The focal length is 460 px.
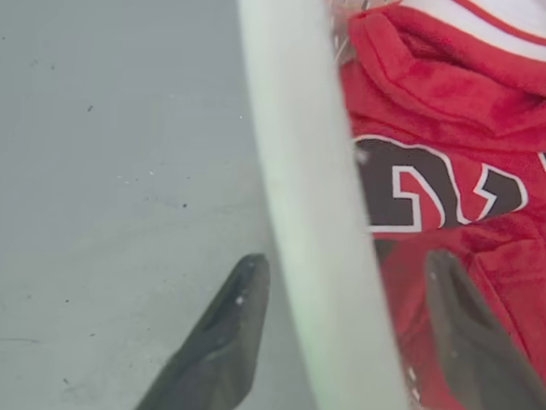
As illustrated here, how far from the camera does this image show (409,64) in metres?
0.213

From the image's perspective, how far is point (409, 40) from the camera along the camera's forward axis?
22.2 cm

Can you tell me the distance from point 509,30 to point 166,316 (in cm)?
21.9

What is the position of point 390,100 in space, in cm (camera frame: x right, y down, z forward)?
(5.7, -5.2, 22.2)

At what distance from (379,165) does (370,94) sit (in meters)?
0.035

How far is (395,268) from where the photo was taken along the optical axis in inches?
8.26

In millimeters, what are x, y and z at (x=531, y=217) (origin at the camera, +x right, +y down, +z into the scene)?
(130, 5, 214)

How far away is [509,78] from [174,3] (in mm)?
175

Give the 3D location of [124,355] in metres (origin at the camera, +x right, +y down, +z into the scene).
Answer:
(-0.076, 0.078, 0.248)

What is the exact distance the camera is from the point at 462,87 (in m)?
0.205

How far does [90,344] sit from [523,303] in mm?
219

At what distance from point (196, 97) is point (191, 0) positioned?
0.163 ft

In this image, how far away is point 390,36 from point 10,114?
19.9 centimetres

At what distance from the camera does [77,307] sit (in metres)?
0.253

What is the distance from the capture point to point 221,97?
0.256m

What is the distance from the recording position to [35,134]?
0.864 ft

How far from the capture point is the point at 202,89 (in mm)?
257

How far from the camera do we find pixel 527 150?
0.698 feet
